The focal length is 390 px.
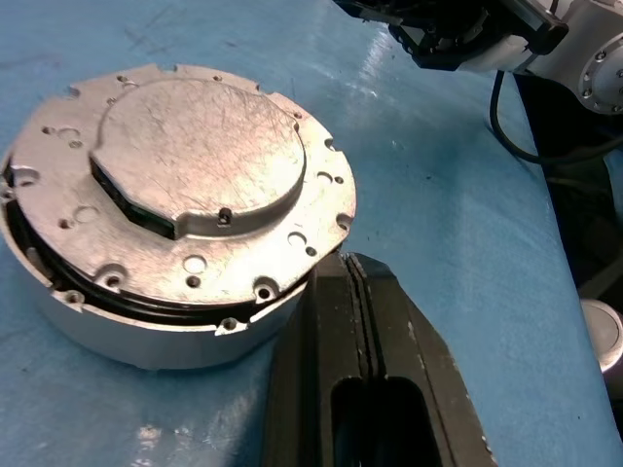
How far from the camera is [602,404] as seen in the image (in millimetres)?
151

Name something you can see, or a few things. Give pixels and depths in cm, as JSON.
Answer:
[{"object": "silver motor housing", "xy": [147, 336], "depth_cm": 8.2}]

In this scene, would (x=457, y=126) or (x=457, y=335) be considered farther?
(x=457, y=126)

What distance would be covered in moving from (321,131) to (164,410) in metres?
0.097

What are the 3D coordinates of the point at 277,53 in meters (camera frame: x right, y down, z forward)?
(-0.023, -0.127, 0.261)

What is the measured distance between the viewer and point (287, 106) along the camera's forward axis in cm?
13.4

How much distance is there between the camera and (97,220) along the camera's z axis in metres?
0.085

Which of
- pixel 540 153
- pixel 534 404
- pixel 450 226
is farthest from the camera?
pixel 540 153

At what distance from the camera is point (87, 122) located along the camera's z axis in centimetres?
10.0

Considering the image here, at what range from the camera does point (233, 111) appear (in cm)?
11.0

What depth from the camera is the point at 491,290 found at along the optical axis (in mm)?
172

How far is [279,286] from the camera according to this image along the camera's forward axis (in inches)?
3.53

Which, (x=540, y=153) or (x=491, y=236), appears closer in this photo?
(x=491, y=236)

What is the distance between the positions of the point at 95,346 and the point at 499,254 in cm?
17.8

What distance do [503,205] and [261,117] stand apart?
169 mm

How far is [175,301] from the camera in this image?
0.080 meters

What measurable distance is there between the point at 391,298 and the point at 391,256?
0.309 ft

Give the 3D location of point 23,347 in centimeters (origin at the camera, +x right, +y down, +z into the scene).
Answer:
(-7.6, 2.9, 10.1)
